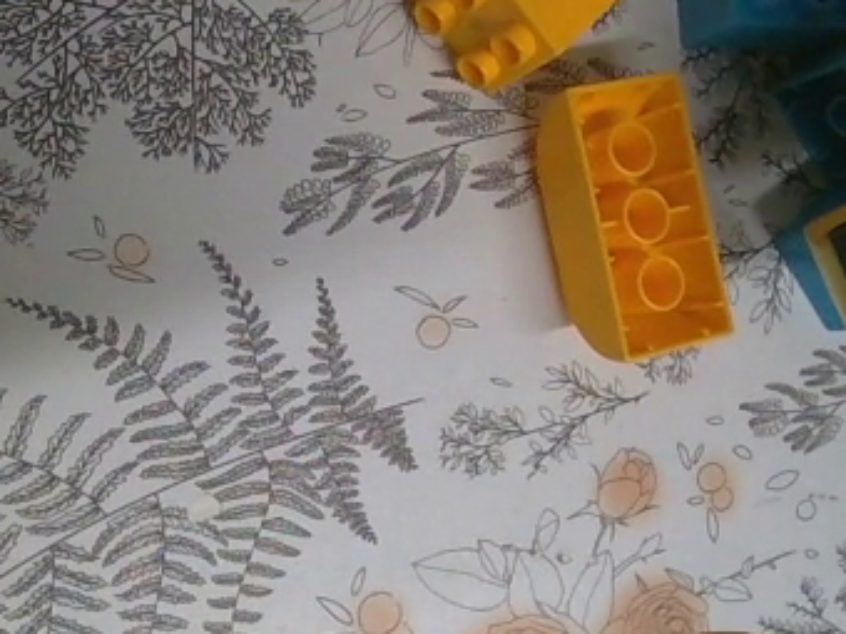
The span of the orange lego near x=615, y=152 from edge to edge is 1.4 inches.
